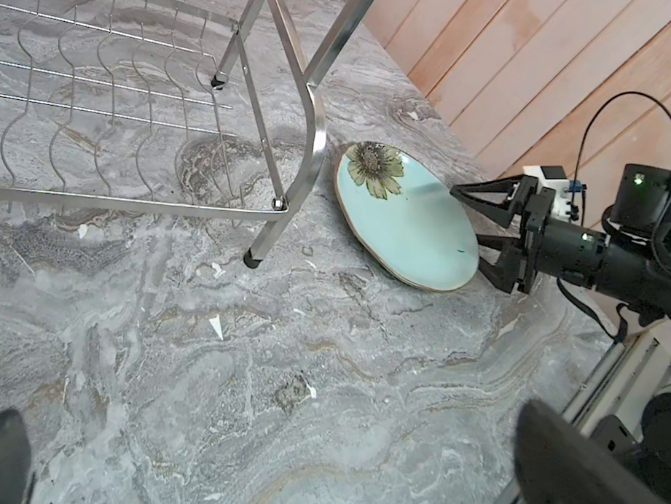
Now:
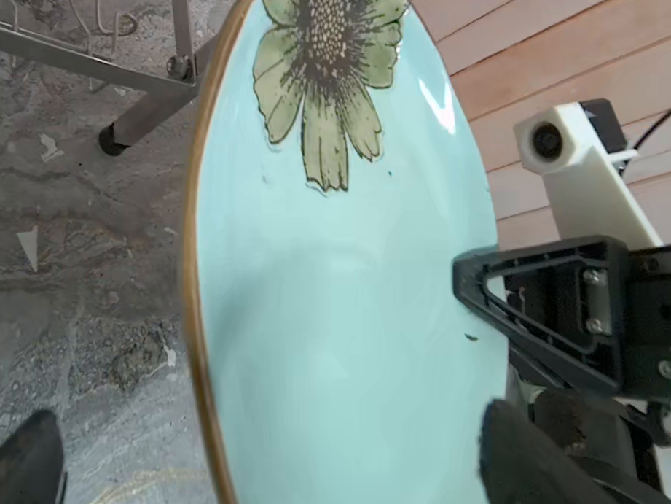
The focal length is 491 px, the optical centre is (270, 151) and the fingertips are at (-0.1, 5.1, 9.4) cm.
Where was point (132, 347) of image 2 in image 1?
[285, 384]
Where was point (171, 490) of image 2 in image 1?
[328, 479]
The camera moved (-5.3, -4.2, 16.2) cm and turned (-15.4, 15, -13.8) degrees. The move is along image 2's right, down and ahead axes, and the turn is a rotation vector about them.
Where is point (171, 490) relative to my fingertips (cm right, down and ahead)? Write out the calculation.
Match in image 1: (328, 479)
Lens distortion: small
Without the rotation = (328, 479) rotated by (15.4, -15, 13.8) degrees = (143, 308)
Disparity in y = 308 - 490 = -182 px
Pixels from centre = 308 - 151 = 157 px
Depth = (focal length × move down - pixels from centre × move ahead) / disparity = (491 × (-4.2) - 157 × 16.2) / (-182) = (-2062.2 - 2543.4) / (-182) = -4605.6 / (-182) = 25.3 cm
Right of the camera ≈ -5.1 cm
Down from the camera ≈ 16.3 cm
Offset = (right, down, depth) - fingertips = (-5.1, 16.3, 25.3) - (-0.1, 5.1, 9.4) = (-5.0, 11.2, 15.9) cm
Between the fingers? no
